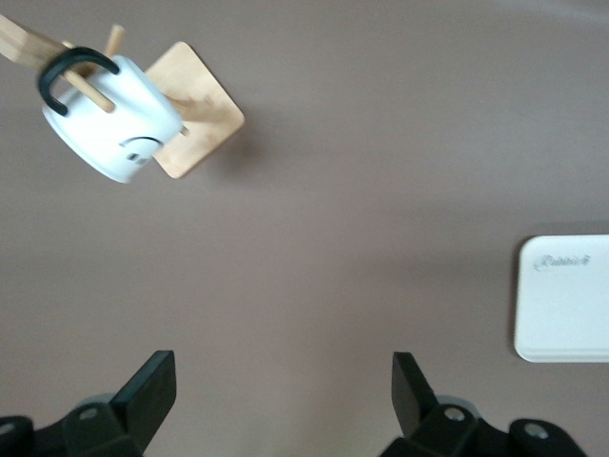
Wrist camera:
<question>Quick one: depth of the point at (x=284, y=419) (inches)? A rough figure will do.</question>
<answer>Around 27 in</answer>
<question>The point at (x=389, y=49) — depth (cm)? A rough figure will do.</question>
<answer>Around 58 cm</answer>
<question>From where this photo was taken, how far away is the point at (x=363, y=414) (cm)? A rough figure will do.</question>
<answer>Around 67 cm</answer>
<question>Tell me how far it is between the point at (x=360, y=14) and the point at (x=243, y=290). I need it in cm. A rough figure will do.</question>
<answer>Around 49 cm</answer>
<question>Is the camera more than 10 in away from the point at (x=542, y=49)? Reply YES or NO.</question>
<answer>YES</answer>
